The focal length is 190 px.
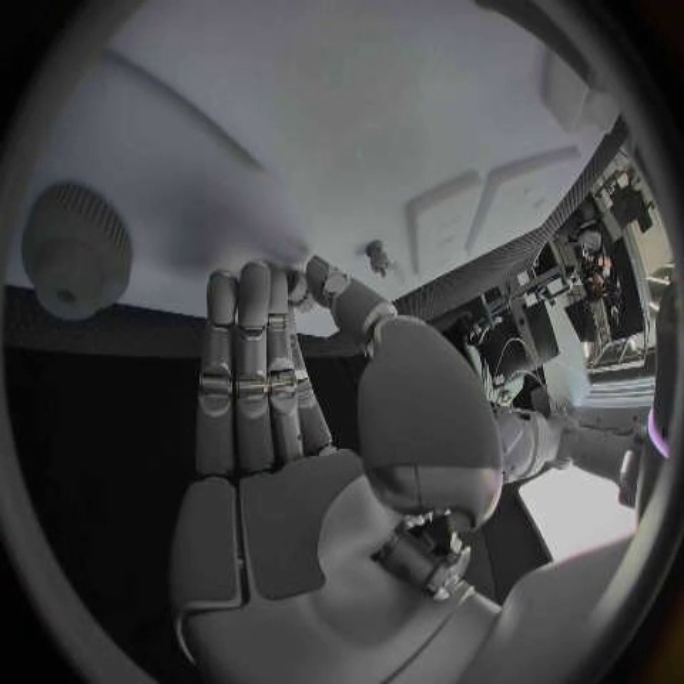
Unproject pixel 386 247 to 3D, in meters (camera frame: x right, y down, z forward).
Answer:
(0.040, -0.060, 0.144)

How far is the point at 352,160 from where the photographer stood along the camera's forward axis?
6.9 cm

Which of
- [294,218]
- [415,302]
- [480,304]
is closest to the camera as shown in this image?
[294,218]

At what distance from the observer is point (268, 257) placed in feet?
0.355

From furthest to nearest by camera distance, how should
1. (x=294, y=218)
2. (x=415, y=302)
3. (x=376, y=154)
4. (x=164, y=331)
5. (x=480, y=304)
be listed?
(x=480, y=304) > (x=415, y=302) > (x=164, y=331) > (x=294, y=218) > (x=376, y=154)

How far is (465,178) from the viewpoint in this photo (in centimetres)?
8.8

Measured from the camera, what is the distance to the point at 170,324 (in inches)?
4.85

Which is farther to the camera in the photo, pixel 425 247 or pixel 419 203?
pixel 425 247

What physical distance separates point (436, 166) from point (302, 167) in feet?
0.239

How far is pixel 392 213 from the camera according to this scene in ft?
0.357

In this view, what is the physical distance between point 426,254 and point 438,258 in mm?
30

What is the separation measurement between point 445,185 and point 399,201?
0.032 meters

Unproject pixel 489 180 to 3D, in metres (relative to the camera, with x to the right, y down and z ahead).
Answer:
(0.106, -0.090, 0.090)

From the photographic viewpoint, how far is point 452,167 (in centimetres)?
8.1

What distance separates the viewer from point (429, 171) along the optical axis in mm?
83

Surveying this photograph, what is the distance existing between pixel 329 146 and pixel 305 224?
41 mm

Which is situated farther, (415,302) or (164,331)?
(415,302)

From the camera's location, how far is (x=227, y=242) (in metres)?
0.085

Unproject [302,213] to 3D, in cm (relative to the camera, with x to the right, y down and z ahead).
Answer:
(-1.7, -5.3, 8.9)

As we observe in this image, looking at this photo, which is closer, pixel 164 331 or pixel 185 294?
pixel 185 294

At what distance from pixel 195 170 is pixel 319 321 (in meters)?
0.205

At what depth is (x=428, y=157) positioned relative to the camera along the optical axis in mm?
74

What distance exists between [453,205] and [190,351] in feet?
0.888
